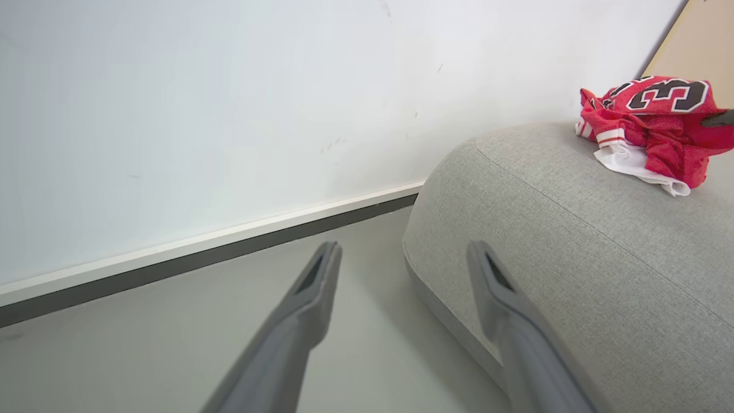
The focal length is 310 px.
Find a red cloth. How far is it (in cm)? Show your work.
Position in the image: (658, 105)
Edge pixels: (605, 94), (731, 149)
Apparent size = sqrt((731 - 605)**2 + (149 - 94)**2) = 137 px
True size ~ 15.2 cm
Distance = focal length * true size / apparent size = 310 * 15.2 / 137 = 34.4 cm
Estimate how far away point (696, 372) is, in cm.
26.3
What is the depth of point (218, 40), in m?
0.36
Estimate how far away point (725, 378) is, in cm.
25.1
